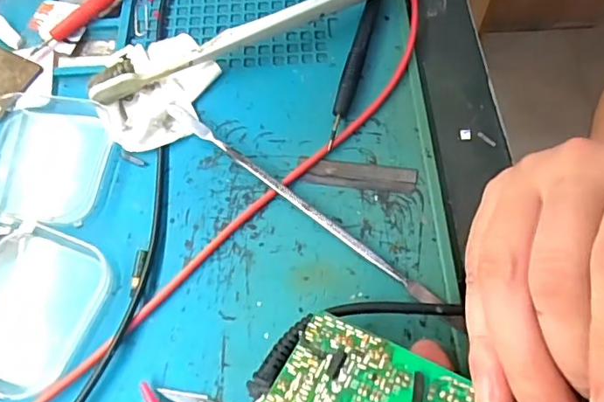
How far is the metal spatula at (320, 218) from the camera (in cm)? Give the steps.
Edges: (169, 104), (436, 306)
Real span ≈ 15.6 cm
Span in the image = √((436 - 169)² + (306 - 104)²) = 335 px
Focal length ≈ 520 px
Depth = focal length · real span / span in the image = 520 · 15.6 / 335 = 24.2 cm
